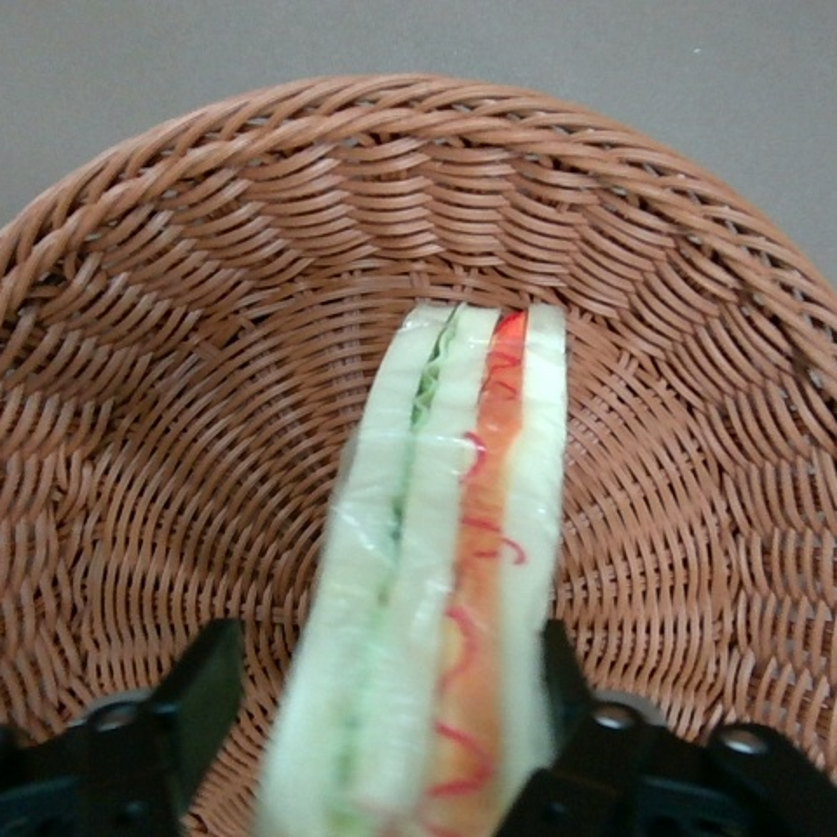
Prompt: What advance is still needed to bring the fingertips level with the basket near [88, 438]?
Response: 5.6 cm.

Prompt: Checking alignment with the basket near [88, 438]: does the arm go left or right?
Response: Left.

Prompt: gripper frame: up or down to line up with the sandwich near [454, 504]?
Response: Up.

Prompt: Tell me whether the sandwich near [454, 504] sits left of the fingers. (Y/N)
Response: N.

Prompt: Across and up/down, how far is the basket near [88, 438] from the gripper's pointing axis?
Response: 9.8 cm left, 4.0 cm up.

